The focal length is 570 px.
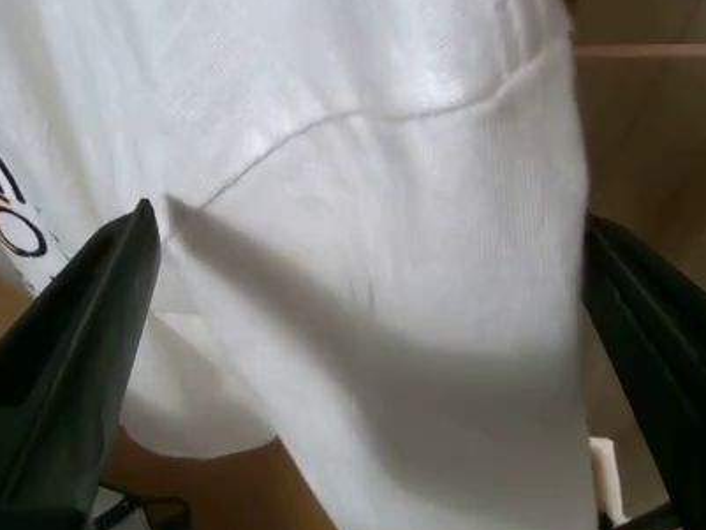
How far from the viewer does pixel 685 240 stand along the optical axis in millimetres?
701

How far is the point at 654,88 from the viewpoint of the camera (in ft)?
2.012

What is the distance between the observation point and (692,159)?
2.063 feet

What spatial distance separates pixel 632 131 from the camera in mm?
668

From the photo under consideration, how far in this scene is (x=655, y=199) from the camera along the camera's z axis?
0.700m

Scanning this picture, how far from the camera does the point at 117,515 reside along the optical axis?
2.484 feet

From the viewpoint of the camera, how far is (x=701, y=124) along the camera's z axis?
59.5 centimetres
